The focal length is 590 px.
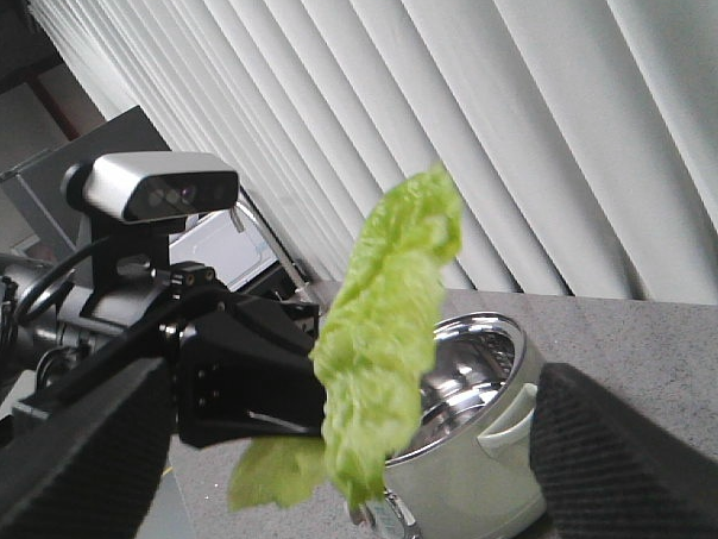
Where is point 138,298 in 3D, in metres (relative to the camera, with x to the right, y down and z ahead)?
(-0.097, 0.013, 0.261)

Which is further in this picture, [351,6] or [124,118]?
[124,118]

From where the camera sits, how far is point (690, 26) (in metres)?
0.519

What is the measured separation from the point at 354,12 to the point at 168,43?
801 mm

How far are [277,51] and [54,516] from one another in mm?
1061

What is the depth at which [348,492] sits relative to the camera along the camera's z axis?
17.5 centimetres

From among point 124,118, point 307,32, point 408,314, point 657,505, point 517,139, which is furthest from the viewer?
point 124,118

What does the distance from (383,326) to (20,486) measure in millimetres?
112

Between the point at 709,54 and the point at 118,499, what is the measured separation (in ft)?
1.987

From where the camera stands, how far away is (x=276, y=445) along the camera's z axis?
0.780 feet

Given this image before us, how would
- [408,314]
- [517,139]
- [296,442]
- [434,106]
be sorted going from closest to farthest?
[408,314]
[296,442]
[517,139]
[434,106]

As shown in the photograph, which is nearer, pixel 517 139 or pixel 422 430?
pixel 422 430

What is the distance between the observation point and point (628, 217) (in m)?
0.708

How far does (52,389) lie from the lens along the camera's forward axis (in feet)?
0.701

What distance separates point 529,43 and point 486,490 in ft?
1.518

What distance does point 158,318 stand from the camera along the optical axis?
0.810ft

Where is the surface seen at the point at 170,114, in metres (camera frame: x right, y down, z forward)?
(-0.580, -0.477, 1.808)

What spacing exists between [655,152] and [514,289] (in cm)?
44.6

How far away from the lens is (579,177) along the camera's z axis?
30.28 inches

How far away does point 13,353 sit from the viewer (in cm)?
29.6

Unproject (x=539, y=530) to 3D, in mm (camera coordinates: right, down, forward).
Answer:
(164, 238, 547)

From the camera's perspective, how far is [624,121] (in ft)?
2.115

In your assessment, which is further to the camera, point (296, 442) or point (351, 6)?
point (351, 6)
